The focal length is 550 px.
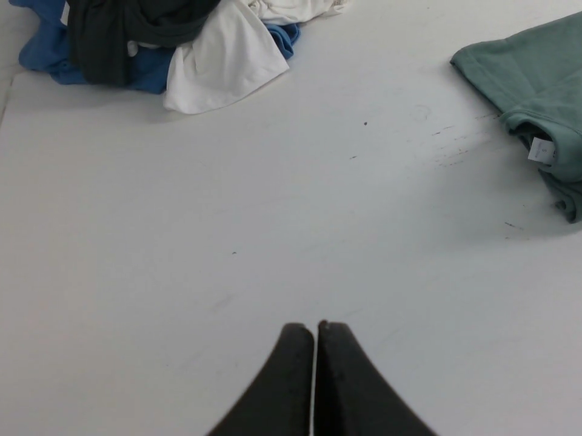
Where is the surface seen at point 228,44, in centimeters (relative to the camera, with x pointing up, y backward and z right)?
(18.6, -59.1, -6.7)

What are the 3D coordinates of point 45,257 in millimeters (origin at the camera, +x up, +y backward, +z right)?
(-37, -513, -227)

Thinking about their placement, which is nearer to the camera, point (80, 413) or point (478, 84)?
point (80, 413)

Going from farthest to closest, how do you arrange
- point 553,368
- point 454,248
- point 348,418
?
point 454,248, point 553,368, point 348,418

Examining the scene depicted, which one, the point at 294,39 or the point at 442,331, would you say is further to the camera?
the point at 294,39

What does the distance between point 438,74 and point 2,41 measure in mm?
572

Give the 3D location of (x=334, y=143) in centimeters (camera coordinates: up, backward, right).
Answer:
(7.1, -52.0, 4.1)

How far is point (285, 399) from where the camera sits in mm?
83

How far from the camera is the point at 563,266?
0.380m

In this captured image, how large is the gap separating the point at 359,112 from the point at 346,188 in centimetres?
10.2

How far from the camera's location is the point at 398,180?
1.539 feet

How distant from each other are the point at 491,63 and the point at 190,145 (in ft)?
1.016

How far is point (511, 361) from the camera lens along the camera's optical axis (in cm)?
34.6

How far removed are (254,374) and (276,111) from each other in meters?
0.292

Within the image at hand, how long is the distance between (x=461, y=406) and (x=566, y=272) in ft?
0.406

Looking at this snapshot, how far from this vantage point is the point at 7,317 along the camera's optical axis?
0.475m

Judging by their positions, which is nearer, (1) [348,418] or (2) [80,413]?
(1) [348,418]

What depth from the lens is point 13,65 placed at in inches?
30.25

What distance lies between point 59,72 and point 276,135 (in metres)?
0.335

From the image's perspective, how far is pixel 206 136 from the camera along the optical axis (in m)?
0.573

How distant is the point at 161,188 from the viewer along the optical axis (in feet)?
1.763

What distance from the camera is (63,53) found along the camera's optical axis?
0.683 metres

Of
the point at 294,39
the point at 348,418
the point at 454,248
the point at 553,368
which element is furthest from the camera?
the point at 294,39
